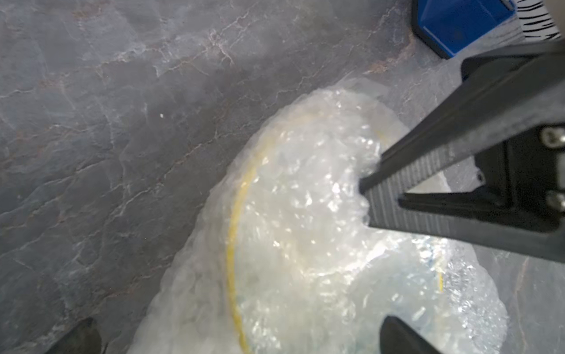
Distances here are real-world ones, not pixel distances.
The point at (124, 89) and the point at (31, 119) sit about 1.6 in from each other.
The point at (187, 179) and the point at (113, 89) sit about 2.1 in from each other.
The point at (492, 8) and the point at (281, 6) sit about 7.7 in from each other.
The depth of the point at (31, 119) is 4.3 in.
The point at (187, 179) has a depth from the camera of 5.8 in.
